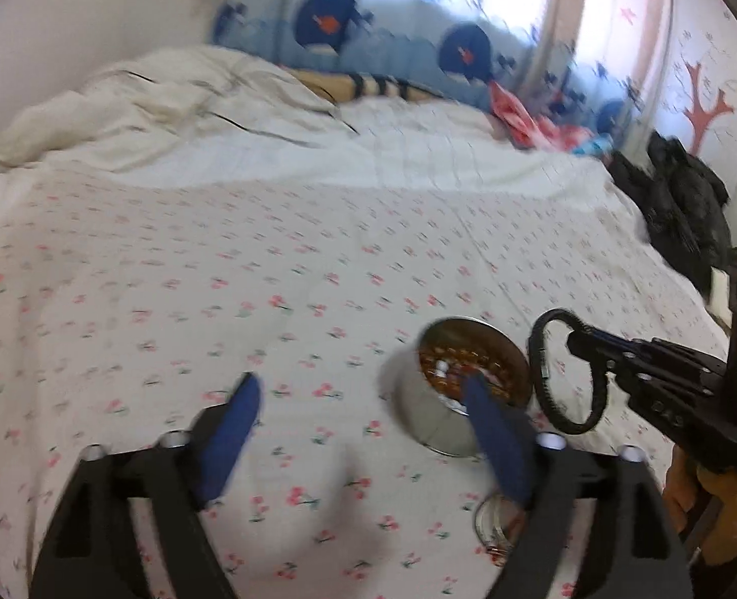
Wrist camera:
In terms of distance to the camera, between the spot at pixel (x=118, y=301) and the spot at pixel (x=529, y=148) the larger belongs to the spot at pixel (x=529, y=148).
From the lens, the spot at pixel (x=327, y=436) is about 191 mm away.
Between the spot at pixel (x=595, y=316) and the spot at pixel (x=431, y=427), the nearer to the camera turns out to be the spot at pixel (x=431, y=427).
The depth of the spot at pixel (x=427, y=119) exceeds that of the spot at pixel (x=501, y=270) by 356 mm.
